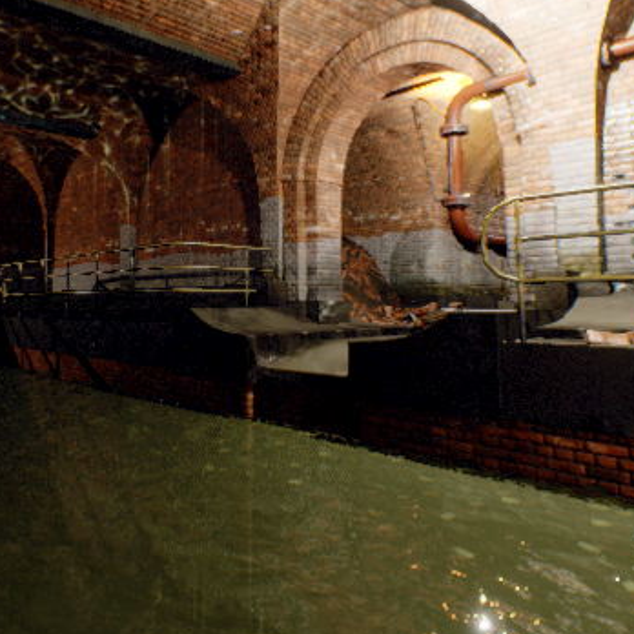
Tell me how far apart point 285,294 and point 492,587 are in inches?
222

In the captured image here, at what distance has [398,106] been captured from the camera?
12512 millimetres

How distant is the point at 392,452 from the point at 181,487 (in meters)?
3.94

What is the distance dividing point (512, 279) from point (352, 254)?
9.74 m

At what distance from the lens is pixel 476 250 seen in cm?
866

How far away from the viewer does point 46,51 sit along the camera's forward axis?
30.0ft

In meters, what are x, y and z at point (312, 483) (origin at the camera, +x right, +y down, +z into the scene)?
(-0.13, 2.01, 7.55)

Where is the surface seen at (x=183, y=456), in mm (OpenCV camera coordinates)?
(-2089, 2078, 8920)

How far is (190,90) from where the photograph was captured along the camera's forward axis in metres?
10.4

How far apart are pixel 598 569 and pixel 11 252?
15769mm

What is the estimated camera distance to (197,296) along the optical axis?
39.4ft

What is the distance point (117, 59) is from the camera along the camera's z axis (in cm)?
950

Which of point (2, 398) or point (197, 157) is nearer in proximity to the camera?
point (197, 157)

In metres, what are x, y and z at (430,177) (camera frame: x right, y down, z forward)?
(2.60, -3.38, 14.19)

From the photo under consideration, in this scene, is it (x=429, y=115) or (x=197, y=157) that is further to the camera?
(x=429, y=115)

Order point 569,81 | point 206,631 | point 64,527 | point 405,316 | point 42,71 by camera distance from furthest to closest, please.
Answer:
point 405,316
point 64,527
point 42,71
point 206,631
point 569,81

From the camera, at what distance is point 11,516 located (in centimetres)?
1274

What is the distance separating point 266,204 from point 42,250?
9.58 m

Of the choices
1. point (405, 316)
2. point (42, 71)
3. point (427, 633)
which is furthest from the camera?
point (405, 316)

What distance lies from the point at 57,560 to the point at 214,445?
5.09 m

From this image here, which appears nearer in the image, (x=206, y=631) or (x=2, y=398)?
(x=206, y=631)

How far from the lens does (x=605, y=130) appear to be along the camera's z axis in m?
7.24

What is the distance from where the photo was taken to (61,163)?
51.3 ft
